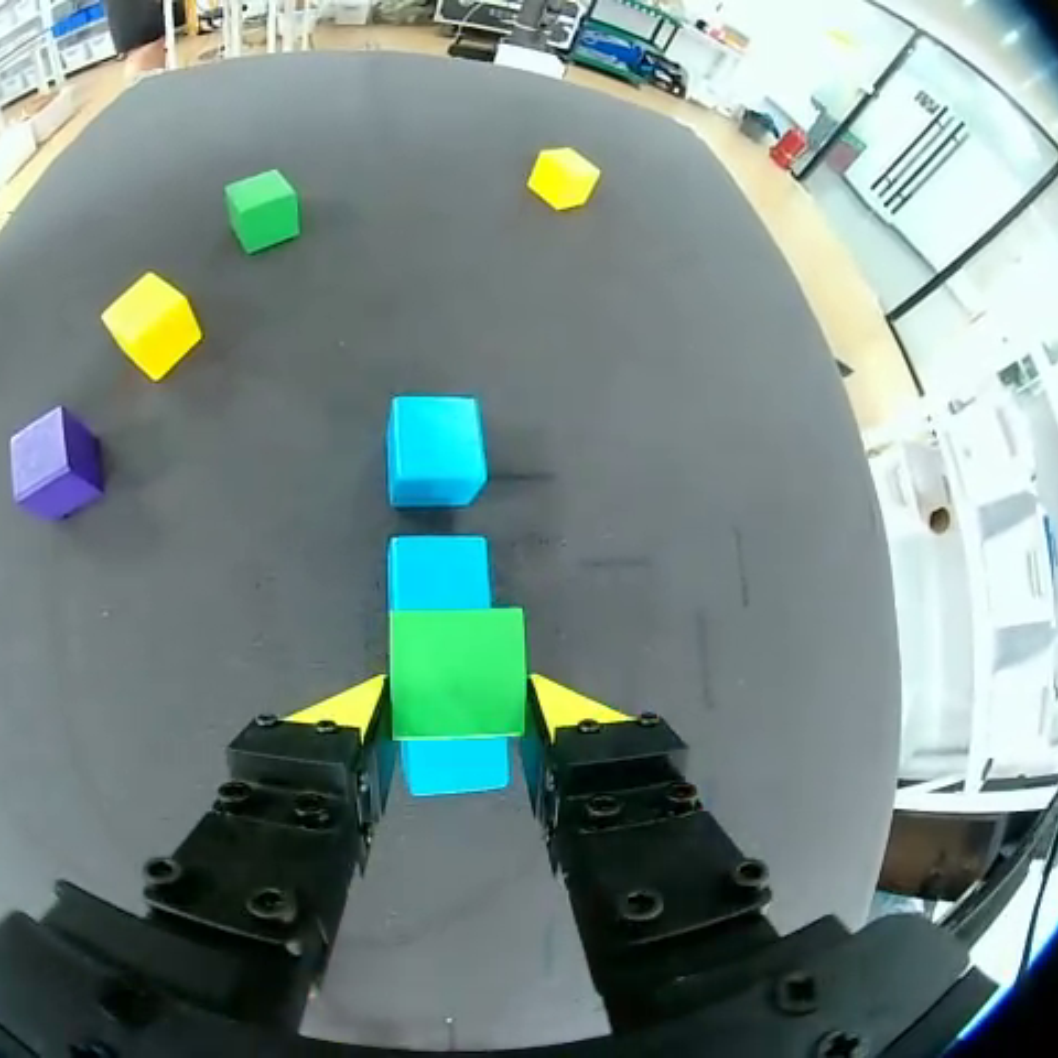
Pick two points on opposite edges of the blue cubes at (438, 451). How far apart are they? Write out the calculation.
True size ≈ 3.2 cm
Edge pixels: (386, 451), (486, 451)
Size in the image = 486 − 386 = 100 px
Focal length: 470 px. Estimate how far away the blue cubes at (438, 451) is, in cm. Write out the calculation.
Distance from the camera = focal length × true size ÷ size in the image = 470 × 3.2 ÷ 100 = 15.0 cm
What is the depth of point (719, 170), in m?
0.36
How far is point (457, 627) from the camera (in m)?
0.10
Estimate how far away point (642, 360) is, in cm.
22.2
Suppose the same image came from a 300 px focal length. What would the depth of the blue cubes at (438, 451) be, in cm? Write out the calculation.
Distance from the camera = focal length × true size ÷ size in the image = 300 × 3.2 ÷ 100 = 9.6 cm
